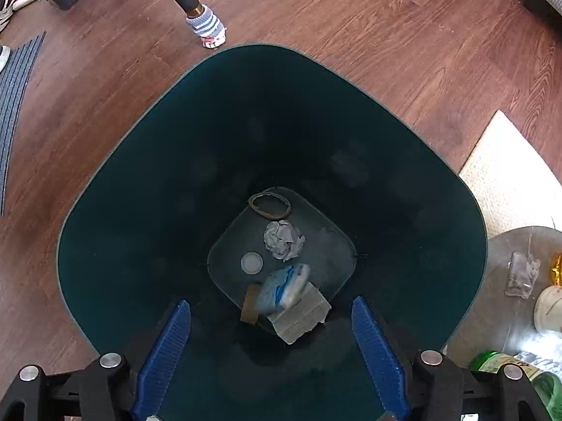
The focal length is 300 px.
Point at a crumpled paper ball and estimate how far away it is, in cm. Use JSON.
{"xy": [283, 239], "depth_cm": 39.8}
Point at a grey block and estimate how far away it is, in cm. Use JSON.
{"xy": [299, 318], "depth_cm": 35.7}
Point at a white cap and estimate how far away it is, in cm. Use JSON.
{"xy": [252, 263], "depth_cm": 42.2}
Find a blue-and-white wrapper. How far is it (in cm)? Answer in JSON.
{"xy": [284, 285], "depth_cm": 36.2}
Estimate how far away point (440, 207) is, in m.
0.17
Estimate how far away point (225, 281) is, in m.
0.42
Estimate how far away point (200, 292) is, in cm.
36.3
